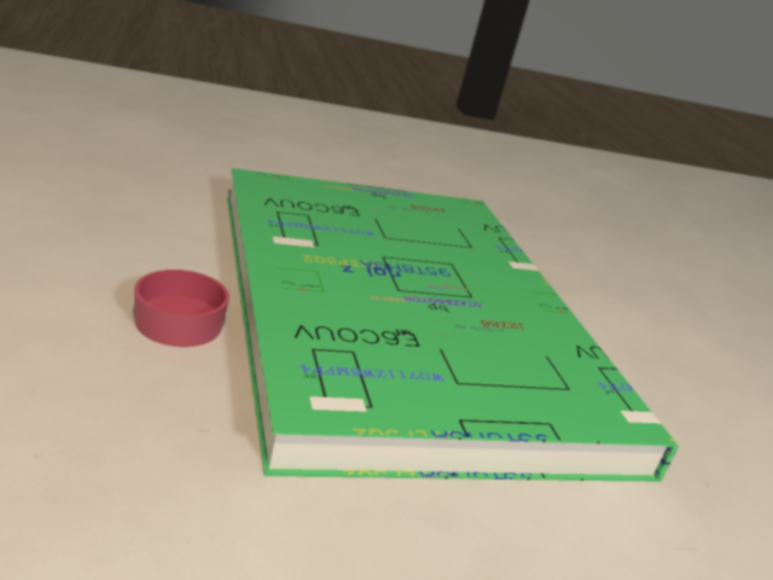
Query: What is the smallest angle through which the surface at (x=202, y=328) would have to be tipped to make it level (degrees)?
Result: 85
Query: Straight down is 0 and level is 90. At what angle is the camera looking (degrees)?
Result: 63
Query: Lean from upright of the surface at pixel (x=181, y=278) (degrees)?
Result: 5
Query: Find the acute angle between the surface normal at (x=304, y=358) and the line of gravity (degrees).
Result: 0
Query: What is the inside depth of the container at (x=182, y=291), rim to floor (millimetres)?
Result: 9
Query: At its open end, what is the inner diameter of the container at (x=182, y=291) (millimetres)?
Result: 28
